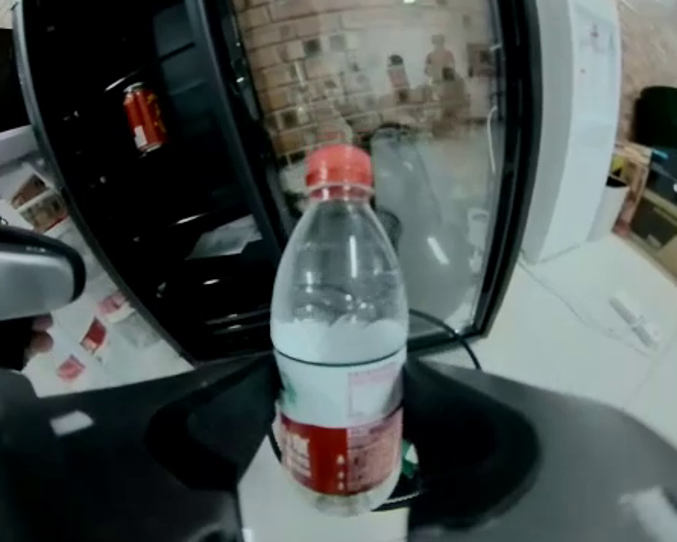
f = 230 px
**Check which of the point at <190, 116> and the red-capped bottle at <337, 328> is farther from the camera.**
the point at <190, 116>

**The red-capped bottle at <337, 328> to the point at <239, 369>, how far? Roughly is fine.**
4cm

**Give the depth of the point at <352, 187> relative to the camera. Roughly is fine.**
9cm

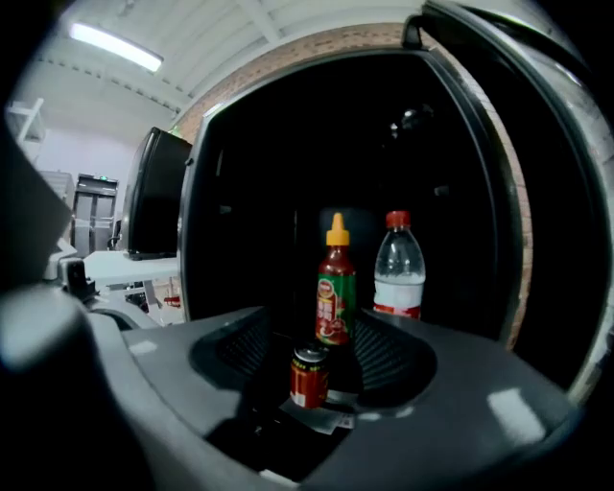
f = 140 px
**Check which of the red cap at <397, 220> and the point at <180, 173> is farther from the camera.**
the point at <180, 173>

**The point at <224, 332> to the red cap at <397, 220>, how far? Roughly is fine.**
19cm

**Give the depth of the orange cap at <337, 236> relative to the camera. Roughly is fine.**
19cm

